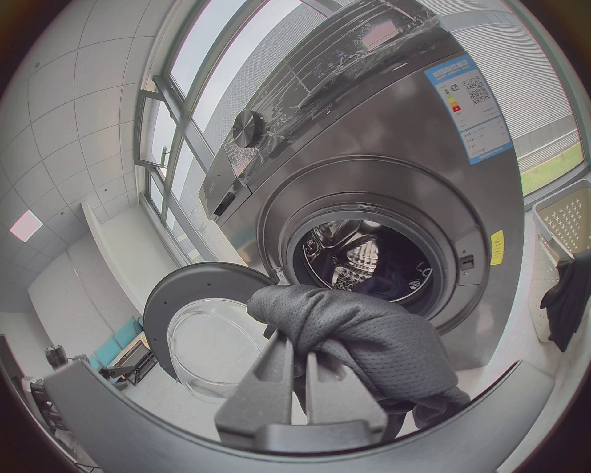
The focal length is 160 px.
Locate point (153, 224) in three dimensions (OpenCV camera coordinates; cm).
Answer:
(-321.2, -27.8, 285.8)

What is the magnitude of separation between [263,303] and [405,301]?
374 mm

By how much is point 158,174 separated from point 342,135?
3272 millimetres

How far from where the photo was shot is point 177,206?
7.328ft

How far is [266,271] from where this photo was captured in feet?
1.37

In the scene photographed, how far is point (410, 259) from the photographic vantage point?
42.2 centimetres

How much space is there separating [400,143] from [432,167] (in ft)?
0.15

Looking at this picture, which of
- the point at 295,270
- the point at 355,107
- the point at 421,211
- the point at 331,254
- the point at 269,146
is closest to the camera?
the point at 355,107

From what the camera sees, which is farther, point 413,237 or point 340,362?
point 413,237

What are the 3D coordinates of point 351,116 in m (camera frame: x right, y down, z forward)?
(0.062, -0.135, 0.149)

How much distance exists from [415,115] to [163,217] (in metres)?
4.08

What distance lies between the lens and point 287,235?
314mm

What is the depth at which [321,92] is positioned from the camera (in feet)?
0.47

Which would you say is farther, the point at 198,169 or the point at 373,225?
the point at 198,169

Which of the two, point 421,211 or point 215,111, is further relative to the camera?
point 215,111

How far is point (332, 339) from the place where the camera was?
72mm

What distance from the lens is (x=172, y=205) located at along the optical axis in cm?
221.1

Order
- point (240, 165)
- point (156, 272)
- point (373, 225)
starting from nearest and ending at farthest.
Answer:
point (240, 165) → point (373, 225) → point (156, 272)

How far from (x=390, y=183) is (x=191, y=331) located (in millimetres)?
487

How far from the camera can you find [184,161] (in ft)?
5.35

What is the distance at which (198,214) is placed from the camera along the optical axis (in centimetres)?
204.8

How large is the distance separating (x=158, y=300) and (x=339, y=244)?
2.028ft

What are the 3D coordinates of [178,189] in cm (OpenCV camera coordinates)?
(-180.7, -72.3, 205.7)
